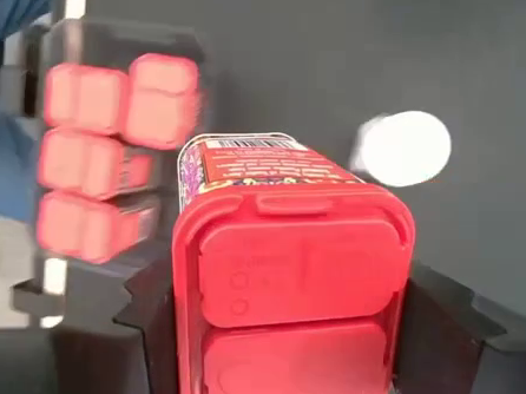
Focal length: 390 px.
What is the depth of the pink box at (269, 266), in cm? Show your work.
Actual size ≈ 4.7 cm
Edge pixels: (172, 266), (411, 266)
Size in the image = 411 - 172 = 239 px
Depth = focal length × actual size / size in the image = 390 × 4.7 / 239 = 7.7 cm
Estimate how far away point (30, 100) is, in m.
0.350
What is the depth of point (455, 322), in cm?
6.2
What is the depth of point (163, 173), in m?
0.375
